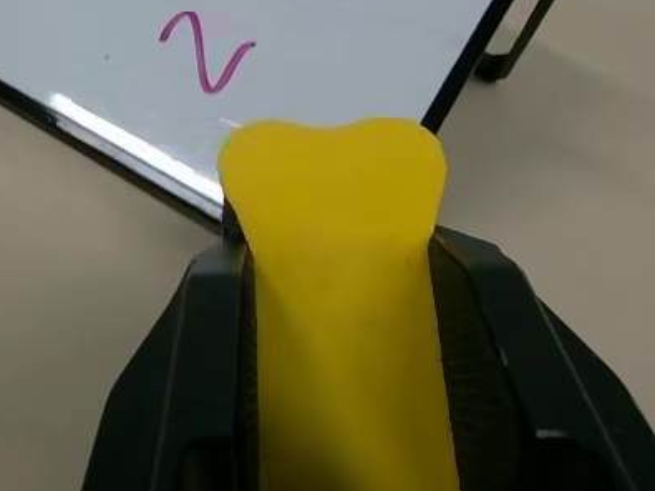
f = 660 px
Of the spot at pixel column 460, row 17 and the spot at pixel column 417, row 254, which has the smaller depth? spot at pixel column 417, row 254
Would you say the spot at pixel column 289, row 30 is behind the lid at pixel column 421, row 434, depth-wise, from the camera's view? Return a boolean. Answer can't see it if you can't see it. can't see it
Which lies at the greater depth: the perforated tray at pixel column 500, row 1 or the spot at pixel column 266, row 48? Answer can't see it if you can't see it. can't see it
